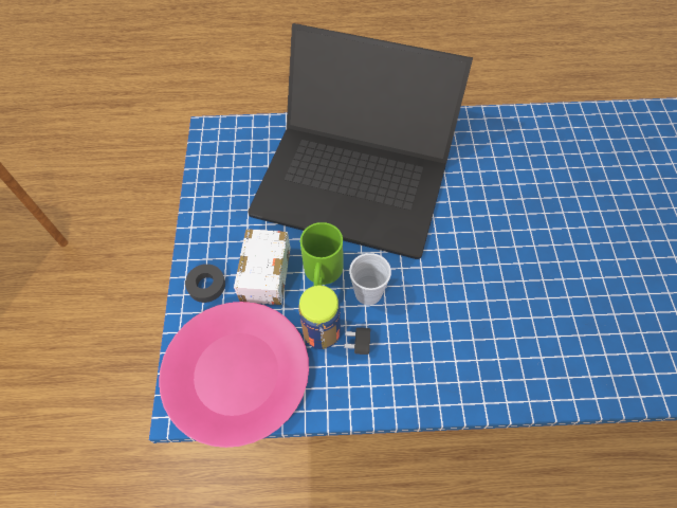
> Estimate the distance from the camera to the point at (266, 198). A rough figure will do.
42 in
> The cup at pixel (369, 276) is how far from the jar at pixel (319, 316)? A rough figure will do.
7 in
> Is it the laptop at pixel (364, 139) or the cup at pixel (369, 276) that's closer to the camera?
The cup
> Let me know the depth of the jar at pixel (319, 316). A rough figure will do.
33 in
